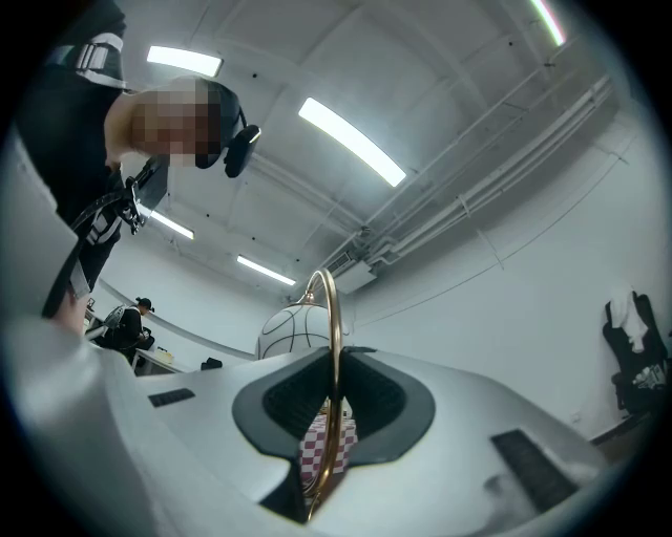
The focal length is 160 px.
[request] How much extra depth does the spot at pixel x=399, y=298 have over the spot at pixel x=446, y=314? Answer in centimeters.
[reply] 68 cm, approximately.
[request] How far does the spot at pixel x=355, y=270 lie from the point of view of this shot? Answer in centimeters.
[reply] I'd estimate 255 cm.
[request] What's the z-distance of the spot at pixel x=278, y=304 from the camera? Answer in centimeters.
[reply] Maybe 384 cm.
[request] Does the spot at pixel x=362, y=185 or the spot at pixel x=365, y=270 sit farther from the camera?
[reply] The spot at pixel x=365, y=270.
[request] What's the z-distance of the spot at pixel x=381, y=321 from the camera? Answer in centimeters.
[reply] 238 cm from the camera.
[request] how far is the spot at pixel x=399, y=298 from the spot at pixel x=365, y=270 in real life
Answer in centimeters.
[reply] 69 cm or so.
